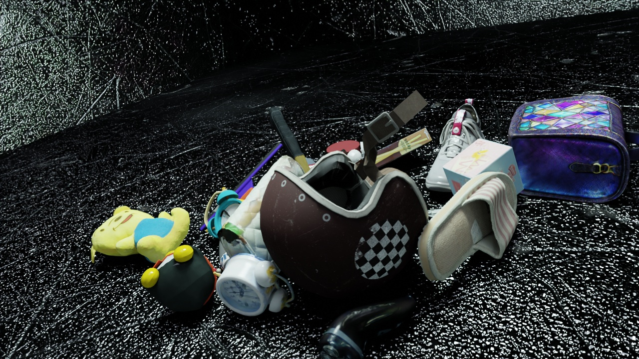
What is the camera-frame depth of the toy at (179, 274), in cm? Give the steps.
Opposite edges: (157, 300), (206, 257)
Physical span across the view ≈ 10.3 cm
Span in the image = √((206 − 157)² + (300 − 257)²) = 65 px
Focal length ≈ 460 px
Depth = focal length × physical span ÷ span in the image = 460 × 10.3 ÷ 65 = 72.9 cm
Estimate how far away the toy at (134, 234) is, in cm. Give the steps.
Opposite edges: (92, 234), (187, 234)
Physical span across the view ≈ 19.0 cm
Span in the image = 187 − 92 = 95 px
Depth = focal length × physical span ÷ span in the image = 460 × 19.0 ÷ 95 = 92.0 cm
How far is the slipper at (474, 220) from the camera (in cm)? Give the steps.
Opposite edges: (506, 174), (428, 278)
Physical span across the view ≈ 19.2 cm
Span in the image = √((506 − 428)² + (278 − 174)²) = 130 px
Depth = focal length × physical span ÷ span in the image = 460 × 19.2 ÷ 130 = 67.9 cm
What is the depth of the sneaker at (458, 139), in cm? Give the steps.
Opposite edges: (475, 109), (427, 188)
Physical span across the view ≈ 18.8 cm
Span in the image = √((475 − 427)² + (188 − 109)²) = 92 px
Depth = focal length × physical span ÷ span in the image = 460 × 18.8 ÷ 92 = 94.0 cm
